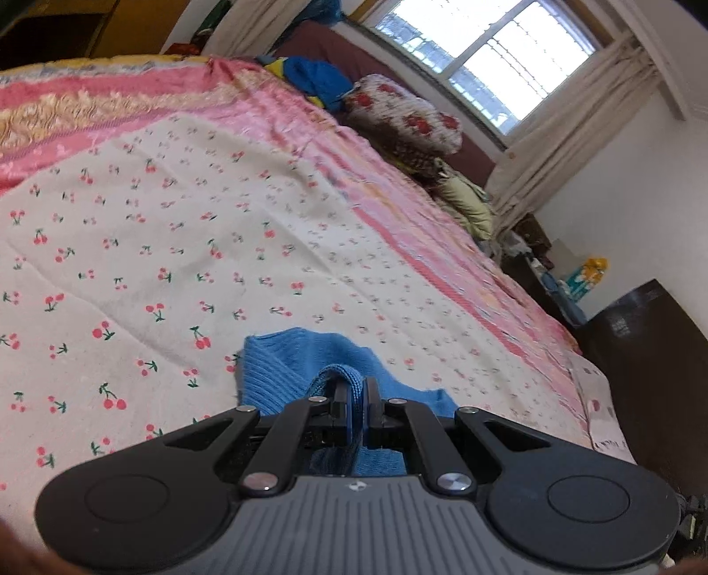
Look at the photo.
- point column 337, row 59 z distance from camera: 1.577 m
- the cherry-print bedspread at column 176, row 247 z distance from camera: 0.240 m
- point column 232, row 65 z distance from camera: 0.708 m
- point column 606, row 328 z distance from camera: 1.354 m
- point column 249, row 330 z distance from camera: 0.249 m
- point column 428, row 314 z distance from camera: 0.502 m
